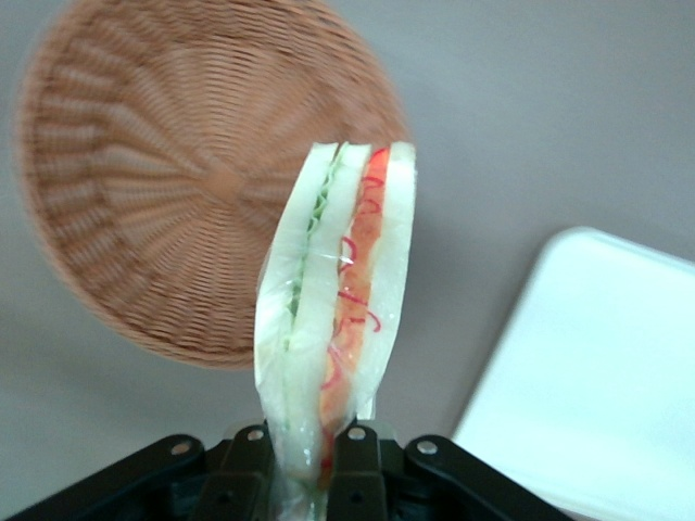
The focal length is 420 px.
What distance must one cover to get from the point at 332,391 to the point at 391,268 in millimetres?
48

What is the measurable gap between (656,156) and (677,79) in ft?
0.185

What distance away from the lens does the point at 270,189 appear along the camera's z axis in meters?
0.346

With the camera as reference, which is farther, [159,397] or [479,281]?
[159,397]

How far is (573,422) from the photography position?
1.321 ft

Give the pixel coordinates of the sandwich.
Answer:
(336, 294)

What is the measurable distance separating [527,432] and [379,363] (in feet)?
1.118

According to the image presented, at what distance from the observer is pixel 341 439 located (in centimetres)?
11.5

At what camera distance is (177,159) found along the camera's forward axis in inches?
13.64

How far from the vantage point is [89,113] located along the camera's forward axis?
0.326 m

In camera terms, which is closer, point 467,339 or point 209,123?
point 209,123

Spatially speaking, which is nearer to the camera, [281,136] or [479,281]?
[281,136]

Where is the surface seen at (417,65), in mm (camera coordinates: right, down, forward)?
(52, -155, 325)

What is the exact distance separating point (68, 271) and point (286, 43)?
0.245 meters

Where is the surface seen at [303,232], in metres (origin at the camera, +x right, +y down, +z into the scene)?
(-0.017, -0.012, 0.156)

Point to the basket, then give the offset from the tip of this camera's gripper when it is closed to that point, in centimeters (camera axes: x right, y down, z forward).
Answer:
(174,185), offset (-13.6, -12.0, 18.9)

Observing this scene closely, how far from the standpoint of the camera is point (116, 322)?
1.121 ft

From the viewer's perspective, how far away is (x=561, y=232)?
13.97 inches

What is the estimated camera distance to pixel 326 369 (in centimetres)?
13.0
